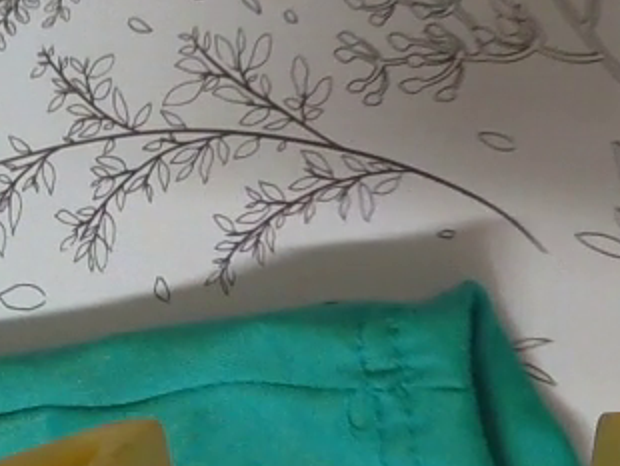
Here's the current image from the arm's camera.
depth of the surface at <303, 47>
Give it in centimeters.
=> 15.2 centimeters.
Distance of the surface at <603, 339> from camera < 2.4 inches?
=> No.
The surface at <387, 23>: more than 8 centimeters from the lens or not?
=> Yes.
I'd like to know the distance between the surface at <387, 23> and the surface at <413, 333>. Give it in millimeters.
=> 59 millimeters.
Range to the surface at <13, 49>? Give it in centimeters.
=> 16.8 centimeters.
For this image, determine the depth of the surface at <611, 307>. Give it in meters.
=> 0.138 meters.
